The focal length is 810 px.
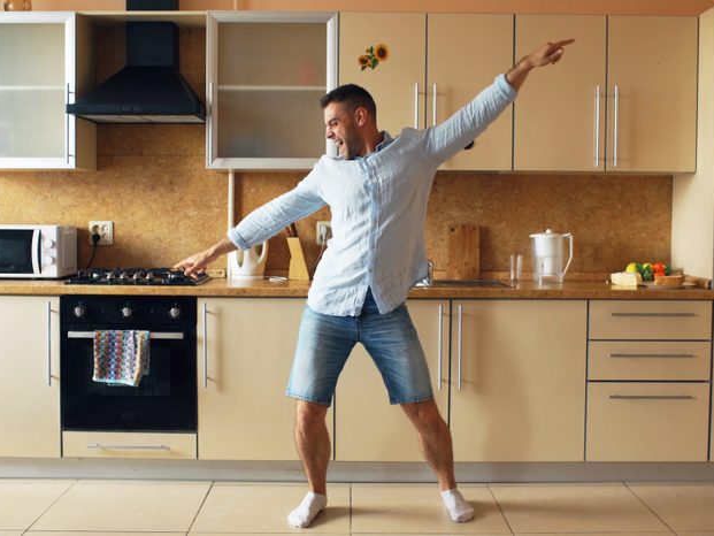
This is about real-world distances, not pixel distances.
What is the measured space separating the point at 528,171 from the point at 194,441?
5.64 feet

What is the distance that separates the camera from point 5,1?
3.50 metres

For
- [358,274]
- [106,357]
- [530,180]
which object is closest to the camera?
[358,274]

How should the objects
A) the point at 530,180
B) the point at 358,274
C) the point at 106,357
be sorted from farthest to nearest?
1. the point at 530,180
2. the point at 106,357
3. the point at 358,274

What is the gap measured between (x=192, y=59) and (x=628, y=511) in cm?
259

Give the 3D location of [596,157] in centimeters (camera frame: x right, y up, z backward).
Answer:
(98, 46, -332)

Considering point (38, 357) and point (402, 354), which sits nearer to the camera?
point (402, 354)

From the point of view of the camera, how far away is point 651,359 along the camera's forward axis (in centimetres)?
310

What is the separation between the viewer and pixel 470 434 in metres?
3.13

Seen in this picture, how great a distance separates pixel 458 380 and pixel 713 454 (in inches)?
41.0

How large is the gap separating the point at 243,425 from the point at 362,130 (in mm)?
1260

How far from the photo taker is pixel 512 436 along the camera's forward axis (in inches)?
123

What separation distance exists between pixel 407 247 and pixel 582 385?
1017mm

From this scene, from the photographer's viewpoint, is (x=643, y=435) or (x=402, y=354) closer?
(x=402, y=354)

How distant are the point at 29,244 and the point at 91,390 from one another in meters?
0.69

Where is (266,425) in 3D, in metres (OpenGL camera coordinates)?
(-0.35, -0.60, -3.12)

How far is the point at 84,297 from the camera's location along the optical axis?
310cm

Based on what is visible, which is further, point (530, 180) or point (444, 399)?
point (530, 180)

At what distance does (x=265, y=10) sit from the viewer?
11.4ft

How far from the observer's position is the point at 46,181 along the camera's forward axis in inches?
146

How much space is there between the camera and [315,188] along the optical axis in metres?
2.66

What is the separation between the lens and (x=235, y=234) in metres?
2.67

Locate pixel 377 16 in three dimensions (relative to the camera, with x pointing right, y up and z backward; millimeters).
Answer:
(84, 1022, -3296)
